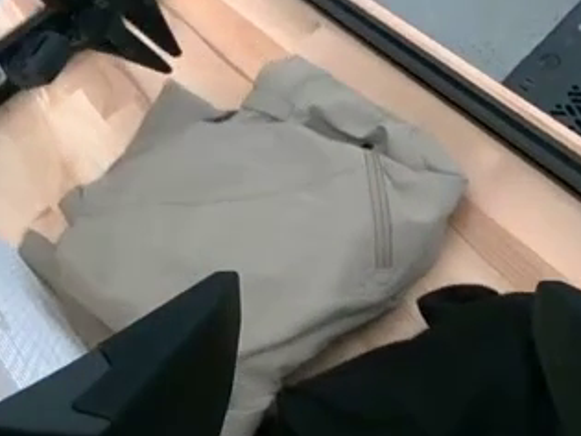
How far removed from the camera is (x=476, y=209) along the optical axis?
17.24 inches

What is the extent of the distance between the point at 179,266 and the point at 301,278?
0.262 ft

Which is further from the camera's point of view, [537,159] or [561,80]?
[561,80]

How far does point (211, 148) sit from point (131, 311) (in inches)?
5.66

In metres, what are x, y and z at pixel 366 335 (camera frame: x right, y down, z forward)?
(0.054, 0.082, 0.419)

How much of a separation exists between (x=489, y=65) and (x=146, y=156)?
1.14 m

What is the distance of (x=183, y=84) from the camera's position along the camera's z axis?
60.0 centimetres

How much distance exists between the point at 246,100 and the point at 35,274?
219 mm

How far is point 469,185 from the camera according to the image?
449 mm

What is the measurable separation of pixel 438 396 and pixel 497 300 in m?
0.07

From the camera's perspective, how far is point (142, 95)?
608 mm

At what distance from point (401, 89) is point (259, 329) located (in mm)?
252

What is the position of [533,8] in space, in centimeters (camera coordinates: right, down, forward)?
(61.1, -52.5, 144.1)

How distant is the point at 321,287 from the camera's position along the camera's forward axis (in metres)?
0.39

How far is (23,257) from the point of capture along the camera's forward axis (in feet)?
1.52

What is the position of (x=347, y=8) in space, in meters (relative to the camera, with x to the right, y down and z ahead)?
(0.056, -0.202, 0.567)

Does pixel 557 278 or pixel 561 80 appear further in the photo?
pixel 561 80

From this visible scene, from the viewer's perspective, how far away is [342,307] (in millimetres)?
385

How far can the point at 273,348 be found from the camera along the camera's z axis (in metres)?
0.38

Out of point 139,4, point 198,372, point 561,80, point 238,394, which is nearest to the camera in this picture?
point 198,372

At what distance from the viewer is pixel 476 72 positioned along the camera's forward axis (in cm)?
48.7

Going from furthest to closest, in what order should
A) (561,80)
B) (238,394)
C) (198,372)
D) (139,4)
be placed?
(561,80), (139,4), (238,394), (198,372)
